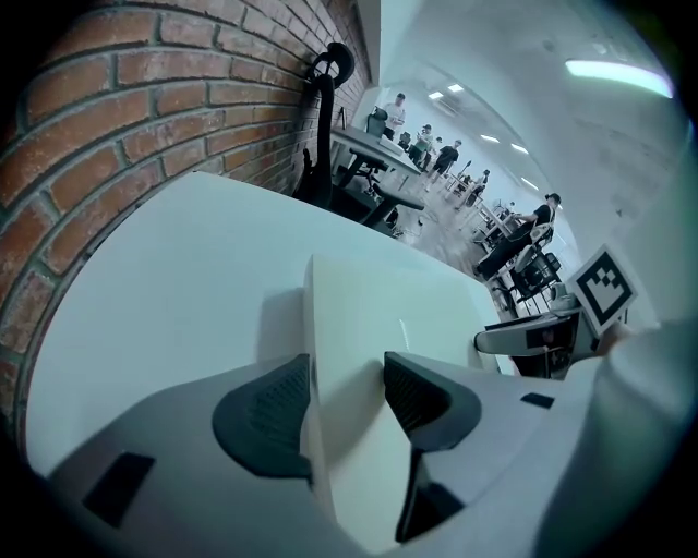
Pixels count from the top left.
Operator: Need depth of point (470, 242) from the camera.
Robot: In this image, the depth of point (470, 242) is roughly 3.14 m.
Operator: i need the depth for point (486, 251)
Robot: From the viewpoint of this photo, point (486, 251) is 3.24 m away.
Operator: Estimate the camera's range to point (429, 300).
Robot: The camera is separated from point (429, 300) by 0.14 m.
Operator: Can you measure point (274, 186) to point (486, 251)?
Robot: The distance from point (274, 186) to point (486, 251) is 4.47 m.
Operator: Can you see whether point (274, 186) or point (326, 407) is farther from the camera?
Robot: Comparing point (326, 407) and point (274, 186), the more distant object is point (274, 186).
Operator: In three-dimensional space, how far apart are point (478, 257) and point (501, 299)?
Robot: The estimated distance from point (501, 299) to point (478, 257) is 0.97 m.
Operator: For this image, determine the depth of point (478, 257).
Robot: In camera coordinates, point (478, 257) has a depth of 2.87 m.
